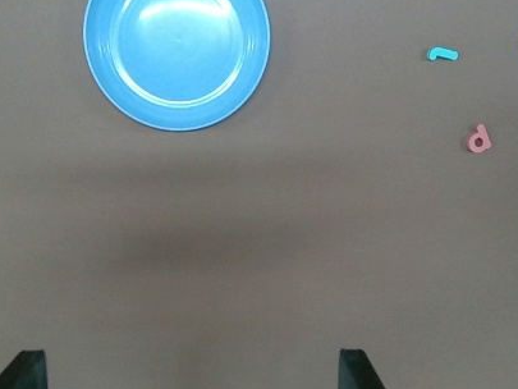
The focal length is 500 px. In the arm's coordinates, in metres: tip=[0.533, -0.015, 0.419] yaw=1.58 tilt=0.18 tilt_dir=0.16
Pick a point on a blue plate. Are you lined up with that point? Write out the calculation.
Blue plate: at (177, 23)
Where the gripper would land: (205, 132)
Error right in the image ~ -0.027 m
Error up in the image ~ 0.121 m
Image right, in the arm's axes = (cos(yaw), sin(yaw)) = (cos(1.58), sin(1.58)) = (-0.009, 1.000)
Image up, in the arm's axes = (-sin(yaw), cos(yaw)) = (-1.000, -0.009)
Move = error right * image right + error up * image up = -0.027 * (-0.009, 1.000) + 0.121 * (-1.000, -0.009) = (-0.121, -0.028) m
New position = tip + move = (0.533, -0.015) + (-0.121, -0.028) = (0.412, -0.043) m
Distance to move = sqrt((-0.121)**2 + (-0.028)**2) = 0.124 m
Lined up (within 0.02 m)? 0.124 >= 0.02, so no
